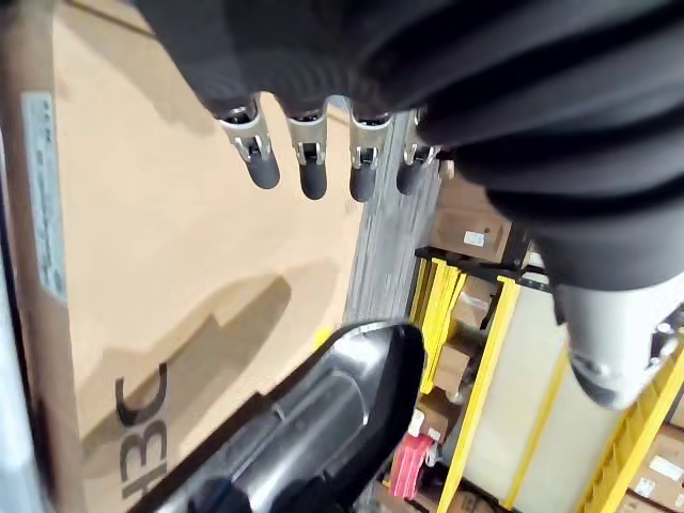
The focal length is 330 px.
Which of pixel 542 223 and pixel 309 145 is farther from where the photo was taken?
pixel 309 145

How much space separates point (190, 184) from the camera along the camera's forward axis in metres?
0.246

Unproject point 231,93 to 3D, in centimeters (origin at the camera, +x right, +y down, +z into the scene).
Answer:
(-3.0, -4.6, 8.6)

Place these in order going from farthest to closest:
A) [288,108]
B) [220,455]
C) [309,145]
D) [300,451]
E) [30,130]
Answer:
1. [300,451]
2. [220,455]
3. [30,130]
4. [309,145]
5. [288,108]

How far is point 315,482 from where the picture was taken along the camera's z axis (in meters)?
0.364

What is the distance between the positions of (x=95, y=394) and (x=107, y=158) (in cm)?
16.1

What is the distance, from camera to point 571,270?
69mm

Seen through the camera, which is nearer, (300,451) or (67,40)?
(67,40)

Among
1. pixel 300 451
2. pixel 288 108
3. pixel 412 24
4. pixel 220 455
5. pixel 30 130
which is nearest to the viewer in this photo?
pixel 412 24

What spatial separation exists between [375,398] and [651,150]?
408 mm

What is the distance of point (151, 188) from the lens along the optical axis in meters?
0.224

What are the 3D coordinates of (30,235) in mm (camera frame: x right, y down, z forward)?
(-201, -24, 210)

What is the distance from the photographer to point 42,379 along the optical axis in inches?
9.42

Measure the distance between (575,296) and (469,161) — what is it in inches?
1.51

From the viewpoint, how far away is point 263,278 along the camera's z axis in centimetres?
33.2

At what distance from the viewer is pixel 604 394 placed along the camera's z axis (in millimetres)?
96

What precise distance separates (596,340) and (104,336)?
0.272m

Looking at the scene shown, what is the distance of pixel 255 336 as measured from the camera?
1.135 feet

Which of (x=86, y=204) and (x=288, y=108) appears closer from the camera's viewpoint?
(x=288, y=108)

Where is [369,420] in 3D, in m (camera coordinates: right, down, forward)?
(0.026, 0.185, 0.420)

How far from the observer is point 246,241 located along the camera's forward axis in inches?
11.89

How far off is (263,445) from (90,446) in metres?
0.127

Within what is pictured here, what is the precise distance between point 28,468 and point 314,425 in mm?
231
